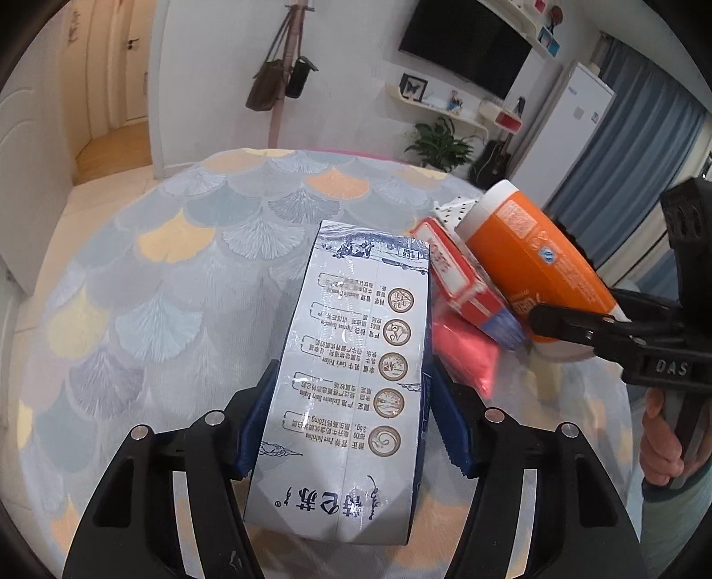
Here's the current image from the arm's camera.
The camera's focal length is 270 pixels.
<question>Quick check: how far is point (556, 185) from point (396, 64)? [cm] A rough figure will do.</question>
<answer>Around 181cm, point to point.</answer>
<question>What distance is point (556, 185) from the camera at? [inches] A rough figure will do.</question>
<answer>About 75in.</answer>
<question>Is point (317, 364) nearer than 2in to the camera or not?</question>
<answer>no</answer>
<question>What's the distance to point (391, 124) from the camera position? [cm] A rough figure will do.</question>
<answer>About 159cm from the camera.</answer>
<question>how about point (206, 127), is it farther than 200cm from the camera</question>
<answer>no</answer>
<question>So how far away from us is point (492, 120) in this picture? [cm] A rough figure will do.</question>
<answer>Close to 163cm.</answer>
